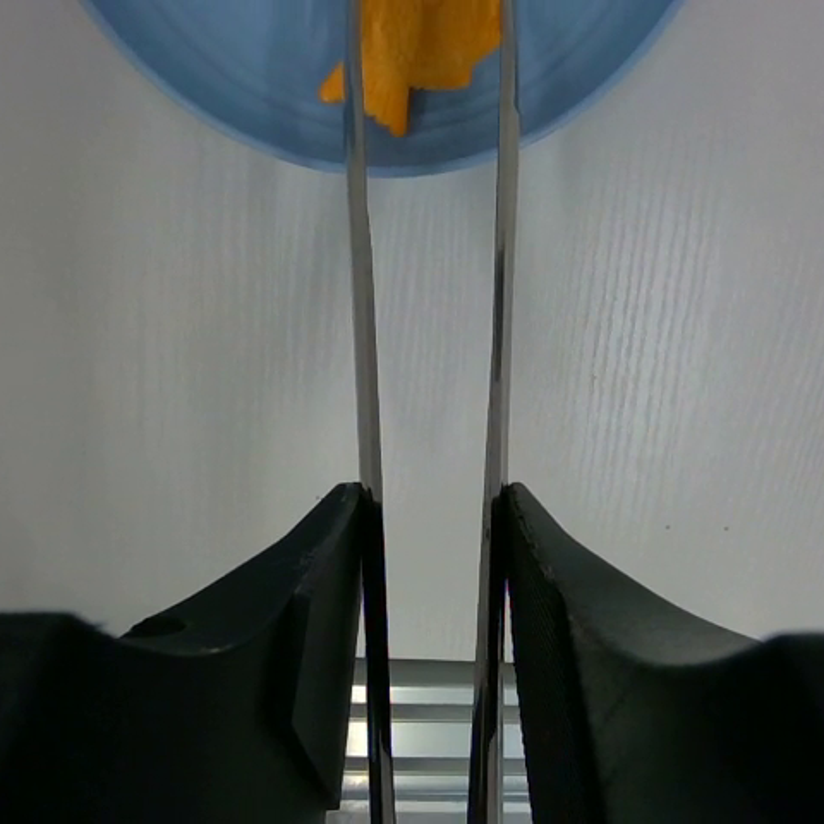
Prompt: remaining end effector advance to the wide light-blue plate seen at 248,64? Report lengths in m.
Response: 0.132 metres more.

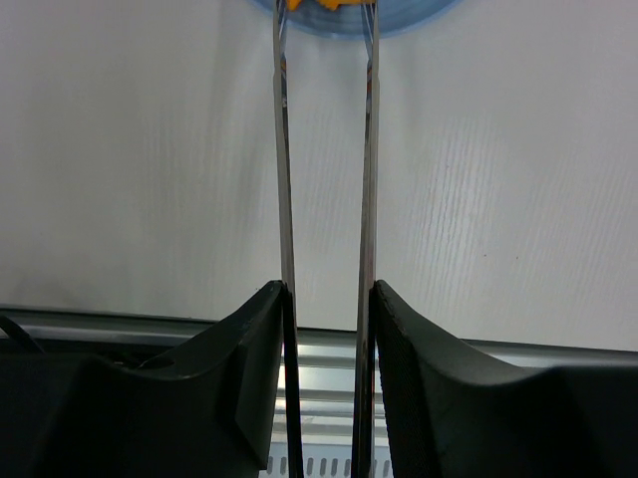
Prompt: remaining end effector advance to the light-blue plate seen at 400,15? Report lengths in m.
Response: 0.172 metres more.

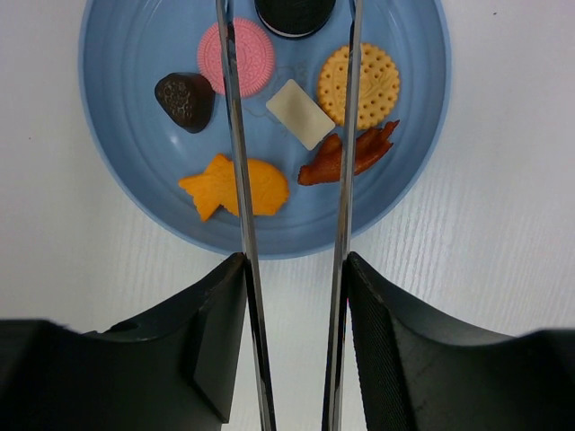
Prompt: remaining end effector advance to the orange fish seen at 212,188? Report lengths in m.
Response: 0.061 metres more.

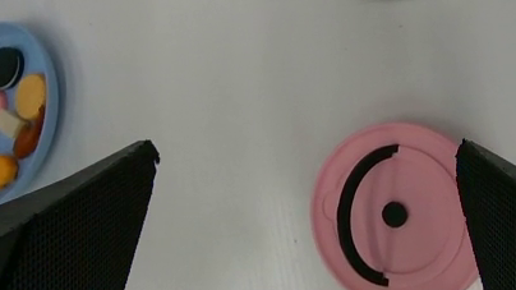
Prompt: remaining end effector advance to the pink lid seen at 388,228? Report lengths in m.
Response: 0.055 metres more.

